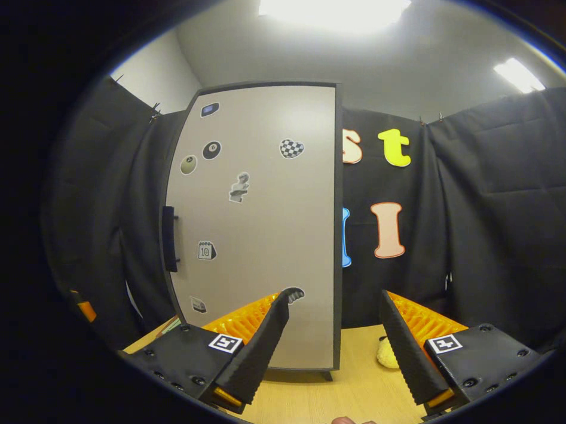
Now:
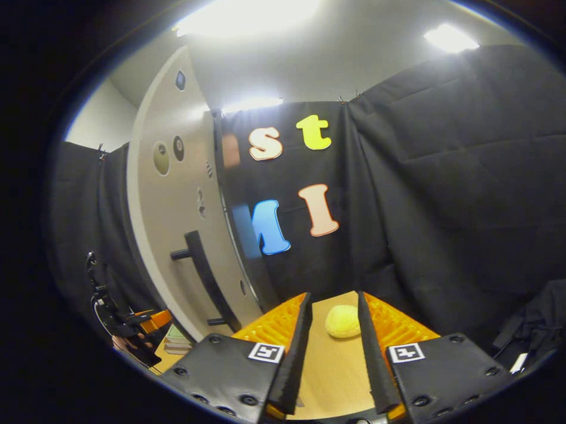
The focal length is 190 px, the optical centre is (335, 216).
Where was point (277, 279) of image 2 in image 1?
hidden
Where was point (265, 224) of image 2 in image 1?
hidden
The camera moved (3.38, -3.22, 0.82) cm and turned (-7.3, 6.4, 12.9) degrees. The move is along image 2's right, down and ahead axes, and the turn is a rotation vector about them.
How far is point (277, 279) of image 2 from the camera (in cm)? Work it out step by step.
Same point in image 1: hidden, so can't triangulate
Estimated depth ≈ 97.3 cm
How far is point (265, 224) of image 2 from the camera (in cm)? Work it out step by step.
Same point in image 1: hidden, so can't triangulate
Estimated depth ≈ 96.4 cm
